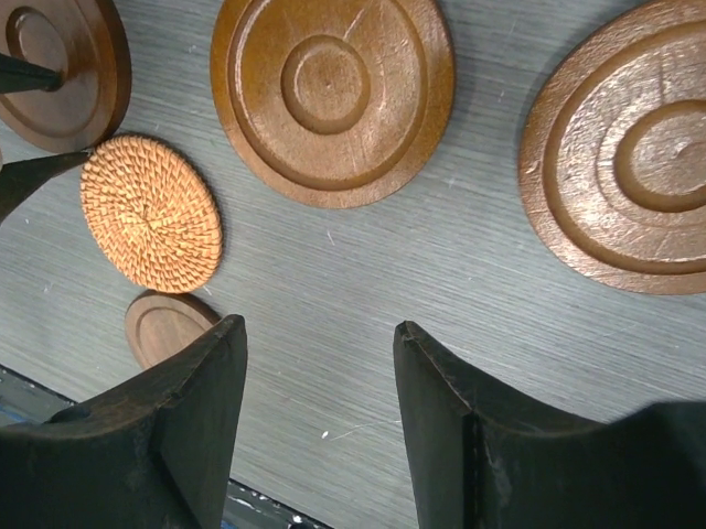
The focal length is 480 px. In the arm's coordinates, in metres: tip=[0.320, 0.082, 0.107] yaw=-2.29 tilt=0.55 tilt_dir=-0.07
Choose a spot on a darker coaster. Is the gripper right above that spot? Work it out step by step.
Darker coaster: pixel (332, 71)
Where the gripper would land: (390, 226)
Gap right in the picture ≈ -0.027 m
Gap up in the picture ≈ 0.070 m
Picture right, in the arm's axes = (cos(yaw), sin(yaw)) = (cos(-2.29), sin(-2.29)) = (-0.659, -0.752)
Picture up, in the arm's axes = (-sin(yaw), cos(yaw)) = (0.752, -0.659)
Move = gap right × picture right + gap up × picture up = -0.027 × (-0.659, -0.752) + 0.070 × (0.752, -0.659) = (0.070, -0.026) m
New position = tip + move = (0.320, 0.082) + (0.070, -0.026) = (0.390, 0.056) m
Length of the move = √(0.070² + (-0.026)²) = 0.075 m
Lined up (within 0.02 m)? 0.075 ≥ 0.02, so no
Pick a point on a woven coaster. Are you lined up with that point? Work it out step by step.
Woven coaster: pixel (147, 203)
Where the gripper would land: (390, 226)
Gap right in the picture ≈ -0.140 m
Gap up in the picture ≈ -0.002 m
Picture right, in the arm's axes = (cos(yaw), sin(yaw)) = (cos(-2.29), sin(-2.29)) = (-0.659, -0.752)
Picture up, in the arm's axes = (-sin(yaw), cos(yaw)) = (0.752, -0.659)
Move = gap right × picture right + gap up × picture up = -0.140 × (-0.659, -0.752) + (-0.002) × (0.752, -0.659) = (0.091, 0.107) m
New position = tip + move = (0.320, 0.082) + (0.091, 0.107) = (0.411, 0.189) m
Length of the move = √(0.091² + 0.107²) = 0.140 m
Lined up (within 0.02 m)? 0.140 ≥ 0.02, so no
